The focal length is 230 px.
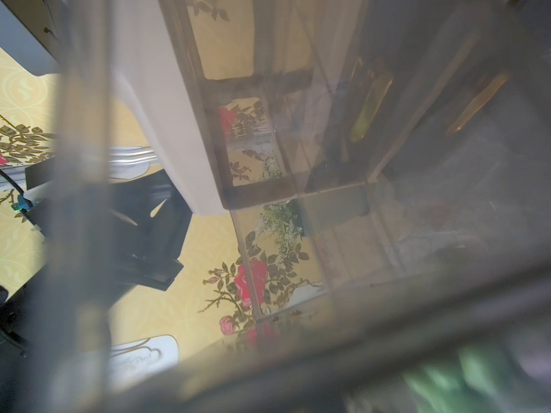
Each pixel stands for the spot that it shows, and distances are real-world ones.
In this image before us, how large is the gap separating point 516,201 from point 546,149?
4.1cm

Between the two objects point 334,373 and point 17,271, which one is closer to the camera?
point 334,373

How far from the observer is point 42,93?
42.4 cm

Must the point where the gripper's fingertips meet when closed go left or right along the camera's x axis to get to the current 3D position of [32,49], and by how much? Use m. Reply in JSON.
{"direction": "left", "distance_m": 0.253}

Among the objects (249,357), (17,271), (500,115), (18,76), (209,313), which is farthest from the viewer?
(209,313)

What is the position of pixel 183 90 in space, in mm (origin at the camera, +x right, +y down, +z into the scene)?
(-43, -51, 112)

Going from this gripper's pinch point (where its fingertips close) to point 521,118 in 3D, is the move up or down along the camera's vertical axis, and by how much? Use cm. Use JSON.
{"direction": "up", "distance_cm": 11.2}

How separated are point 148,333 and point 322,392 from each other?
2.553 ft

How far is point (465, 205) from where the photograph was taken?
219mm

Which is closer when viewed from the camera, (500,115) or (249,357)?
(500,115)

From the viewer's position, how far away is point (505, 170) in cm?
18.0

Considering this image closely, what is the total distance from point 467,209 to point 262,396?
25.0 centimetres

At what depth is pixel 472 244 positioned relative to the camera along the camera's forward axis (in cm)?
21.9

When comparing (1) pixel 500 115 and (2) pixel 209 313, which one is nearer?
(1) pixel 500 115

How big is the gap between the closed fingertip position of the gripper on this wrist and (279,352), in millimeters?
160

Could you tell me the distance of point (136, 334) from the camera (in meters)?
0.68

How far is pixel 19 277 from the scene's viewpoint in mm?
527

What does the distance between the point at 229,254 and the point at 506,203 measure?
66.7 cm

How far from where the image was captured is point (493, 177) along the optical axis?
19.0 cm

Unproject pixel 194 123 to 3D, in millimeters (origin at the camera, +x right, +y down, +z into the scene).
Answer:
(-44, -42, 129)

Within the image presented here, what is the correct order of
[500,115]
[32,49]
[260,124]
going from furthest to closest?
[32,49]
[500,115]
[260,124]

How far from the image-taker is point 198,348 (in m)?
0.69

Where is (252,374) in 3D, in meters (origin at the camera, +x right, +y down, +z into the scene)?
(-0.020, 0.140, 0.208)

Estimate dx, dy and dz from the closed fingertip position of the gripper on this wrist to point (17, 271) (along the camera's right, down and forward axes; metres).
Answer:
(-0.557, 0.079, 0.429)

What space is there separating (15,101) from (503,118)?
2.246 ft

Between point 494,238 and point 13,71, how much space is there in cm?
67.6

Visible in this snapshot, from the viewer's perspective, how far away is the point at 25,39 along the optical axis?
0.24 meters
